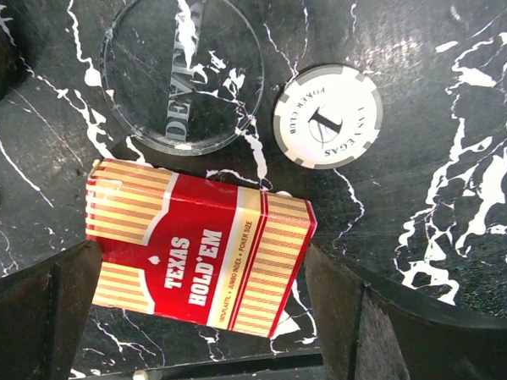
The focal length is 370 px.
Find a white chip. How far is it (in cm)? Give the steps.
Position in the image: (329, 107)
Opposite edges: (274, 117), (382, 117)
Size in the image = 382 - 274 = 108 px
True size ≈ 3.9 cm
Depth = focal length * true size / size in the image = 370 * 3.9 / 108 = 13.4 cm
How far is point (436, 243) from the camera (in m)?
0.165
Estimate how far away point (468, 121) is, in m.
0.135
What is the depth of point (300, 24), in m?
0.122
